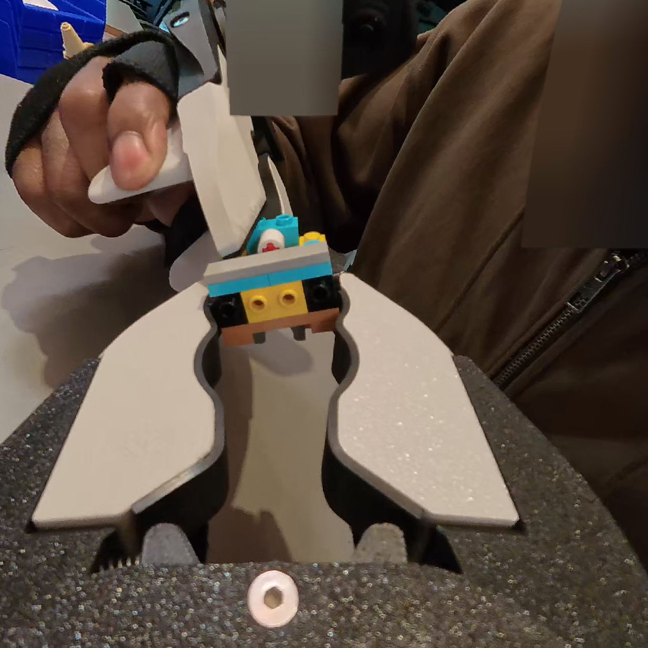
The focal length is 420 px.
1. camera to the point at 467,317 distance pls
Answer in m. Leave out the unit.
0.304
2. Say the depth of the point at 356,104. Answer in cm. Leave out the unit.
38.9
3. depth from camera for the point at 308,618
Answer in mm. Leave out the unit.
49
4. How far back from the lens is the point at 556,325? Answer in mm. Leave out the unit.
257
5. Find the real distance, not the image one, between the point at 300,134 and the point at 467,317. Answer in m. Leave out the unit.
0.222
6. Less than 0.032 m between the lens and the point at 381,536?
No.
